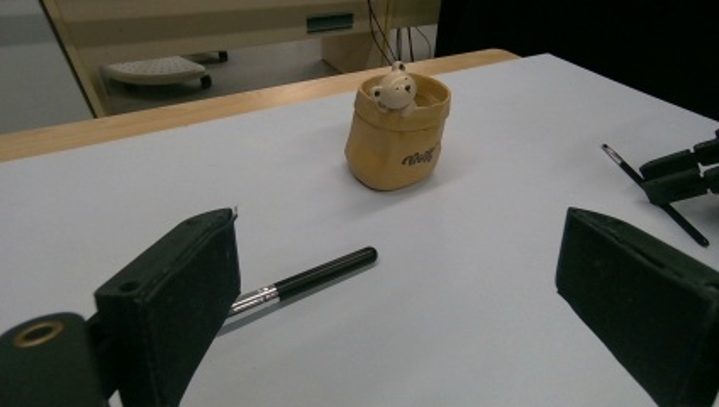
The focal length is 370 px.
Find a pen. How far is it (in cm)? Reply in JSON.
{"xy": [667, 207], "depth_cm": 32.1}
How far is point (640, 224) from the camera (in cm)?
30.9
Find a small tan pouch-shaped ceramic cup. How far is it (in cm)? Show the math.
Location: (392, 148)
Edge pixels: (354, 123), (440, 141)
Apparent size = √((440 - 354)² + (141 - 123)²) = 88 px
Physical size ≈ 7.3 cm
Depth = focal length × physical size / apparent size = 370 × 7.3 / 88 = 30.7 cm
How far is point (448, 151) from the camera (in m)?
0.377
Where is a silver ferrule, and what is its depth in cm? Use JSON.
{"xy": [255, 301], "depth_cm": 21.9}
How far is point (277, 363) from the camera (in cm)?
20.1
